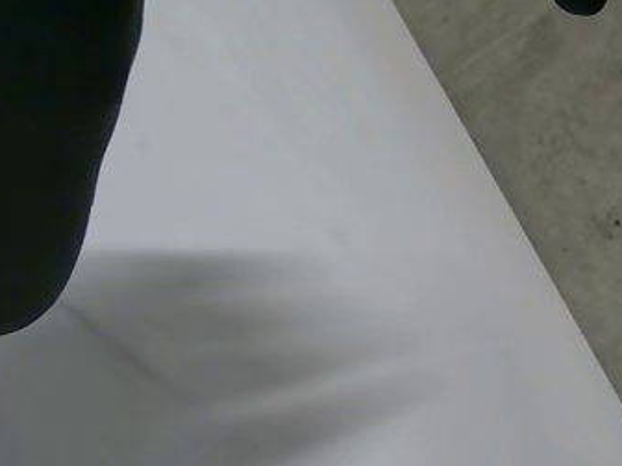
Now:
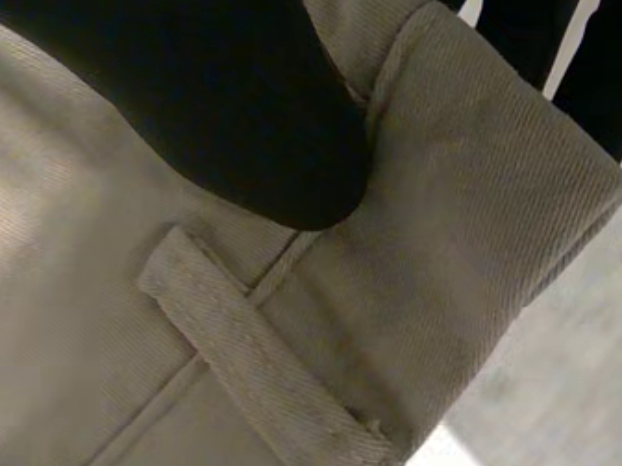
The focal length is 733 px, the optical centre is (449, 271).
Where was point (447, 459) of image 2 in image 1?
[541, 282]
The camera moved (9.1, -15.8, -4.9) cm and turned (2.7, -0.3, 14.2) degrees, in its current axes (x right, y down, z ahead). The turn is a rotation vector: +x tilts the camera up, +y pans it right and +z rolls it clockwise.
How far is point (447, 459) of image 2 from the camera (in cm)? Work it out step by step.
Same point in image 1: (541, 282)
Lens distortion: small
Without the rotation = (541, 282) rotated by (-2.7, 0.3, -14.2) degrees = (549, 293)
Parallax in y = 293 - 459 = -166 px
Pixels from centre = 293 - 271 = 22 px
Depth = (focal length * move down - pixels from centre * move ahead) / parallax = (733 * (-15.8) - 22 * (-4.9)) / (-166) = (-11581.4 - (-107.8)) / (-166) = -11473.6 / (-166) = 69.1 cm
